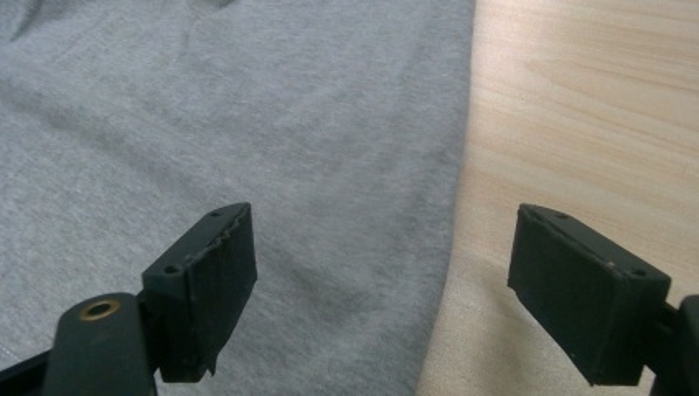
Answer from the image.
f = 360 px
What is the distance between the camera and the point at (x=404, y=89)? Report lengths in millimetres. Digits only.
158
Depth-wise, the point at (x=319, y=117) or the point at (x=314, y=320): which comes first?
point at (x=314, y=320)
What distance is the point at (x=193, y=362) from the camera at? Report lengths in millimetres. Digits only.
66
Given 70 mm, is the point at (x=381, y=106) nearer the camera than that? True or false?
false
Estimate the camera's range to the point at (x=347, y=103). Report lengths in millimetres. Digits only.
159
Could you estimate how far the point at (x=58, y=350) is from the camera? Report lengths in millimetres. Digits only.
50
